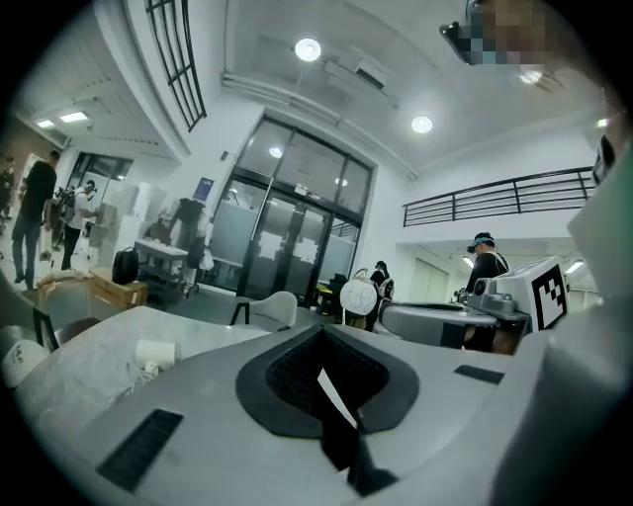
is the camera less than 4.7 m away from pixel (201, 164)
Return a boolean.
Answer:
True
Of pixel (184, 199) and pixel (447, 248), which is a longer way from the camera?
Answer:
Pixel (447, 248)
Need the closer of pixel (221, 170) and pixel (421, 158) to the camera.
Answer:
Pixel (221, 170)
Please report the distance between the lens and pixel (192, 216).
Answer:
2.02 m
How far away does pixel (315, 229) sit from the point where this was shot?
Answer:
3.51 m
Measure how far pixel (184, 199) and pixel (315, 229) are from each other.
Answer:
2.72 m
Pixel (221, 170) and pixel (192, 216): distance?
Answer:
1.12 m
